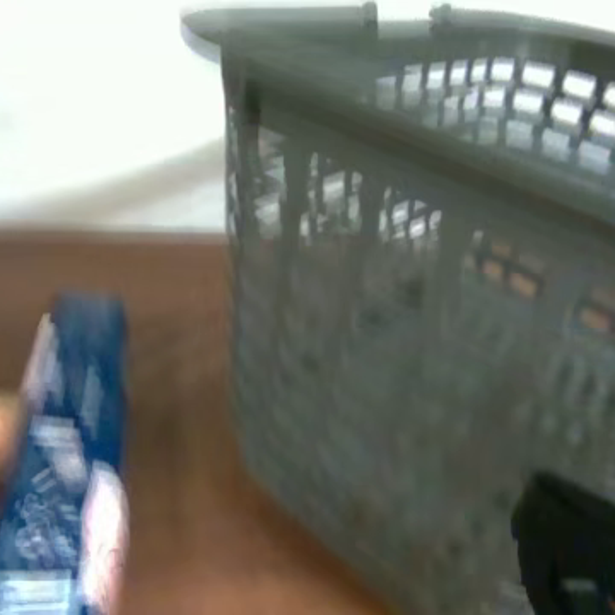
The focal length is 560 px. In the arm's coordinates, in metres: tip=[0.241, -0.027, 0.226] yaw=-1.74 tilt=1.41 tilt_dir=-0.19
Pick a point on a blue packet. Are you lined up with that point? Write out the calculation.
Blue packet: at (58, 547)
Going straight down, the gripper lands: below the image
Offset right in the image ≈ -0.066 m
Offset up in the image ≈ 0.082 m
Image right, in the arm's axes = (cos(yaw), sin(yaw)) = (cos(-1.74), sin(-1.74)) = (-0.168, -0.986)
Image up, in the arm's axes = (-sin(yaw), cos(yaw)) = (0.986, -0.168)
Move = offset right × image right + offset up × image up = -0.066 × (-0.168, -0.986) + 0.082 × (0.986, -0.168) = (0.092, 0.051) m
New position = tip + move = (0.241, -0.027) + (0.092, 0.051) = (0.333, 0.024) m
Distance to move = √(0.092² + 0.051²) = 0.105 m
Lined up (within 0.02 m)? 0.105 ≥ 0.02, so no
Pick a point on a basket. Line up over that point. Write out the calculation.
Basket: at (509, 180)
Going straight down, the gripper lands: below the image
Offset right in the image ≈ 0.072 m
Offset up in the image ≈ 0.093 m
Image right, in the arm's axes = (cos(yaw), sin(yaw)) = (cos(-1.74), sin(-1.74)) = (-0.168, -0.986)
Image up, in the arm's axes = (-sin(yaw), cos(yaw)) = (0.986, -0.168)
Move = offset right × image right + offset up × image up = 0.072 × (-0.168, -0.986) + 0.093 × (0.986, -0.168) = (0.080, -0.087) m
New position = tip + move = (0.241, -0.027) + (0.080, -0.087) = (0.321, -0.114) m
Distance to move = √(0.080² + (-0.087)²) = 0.118 m
Already lined up (within 0.02 m)? 0.118 ≥ 0.02, so no
